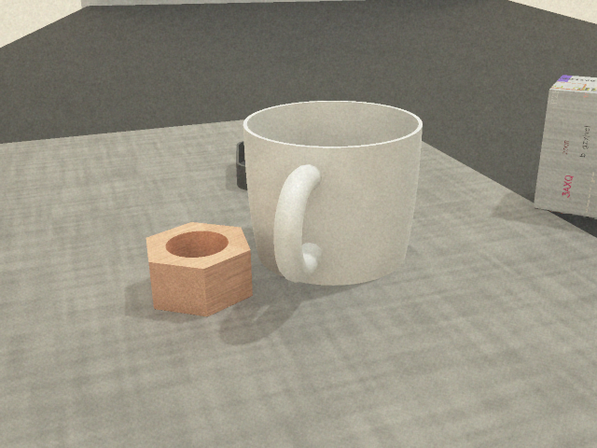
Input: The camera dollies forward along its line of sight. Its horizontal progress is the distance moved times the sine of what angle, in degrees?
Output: 66°
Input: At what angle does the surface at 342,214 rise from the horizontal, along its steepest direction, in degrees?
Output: 87°
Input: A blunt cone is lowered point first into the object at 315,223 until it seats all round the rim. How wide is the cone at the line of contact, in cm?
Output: 7.1 centimetres
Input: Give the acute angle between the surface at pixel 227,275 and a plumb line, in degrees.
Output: 0°
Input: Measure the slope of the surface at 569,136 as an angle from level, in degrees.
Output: 90°
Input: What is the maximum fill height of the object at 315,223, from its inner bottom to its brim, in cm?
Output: 5.7 centimetres
